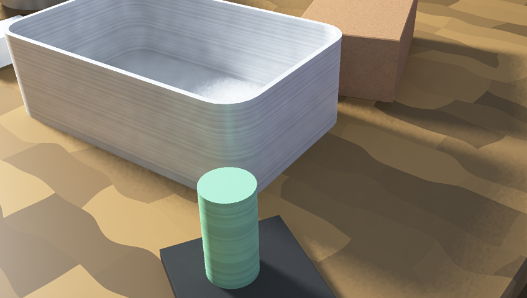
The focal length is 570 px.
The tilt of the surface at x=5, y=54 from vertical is 0°.
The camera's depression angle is 34°.
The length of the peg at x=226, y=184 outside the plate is 5 centimetres.
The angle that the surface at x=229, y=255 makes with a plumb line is 0°.
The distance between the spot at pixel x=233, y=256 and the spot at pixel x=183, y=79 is 24 centimetres.
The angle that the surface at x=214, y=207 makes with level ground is 90°.
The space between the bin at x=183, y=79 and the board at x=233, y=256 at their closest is 3 centimetres.
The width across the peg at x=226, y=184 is 3 centimetres.
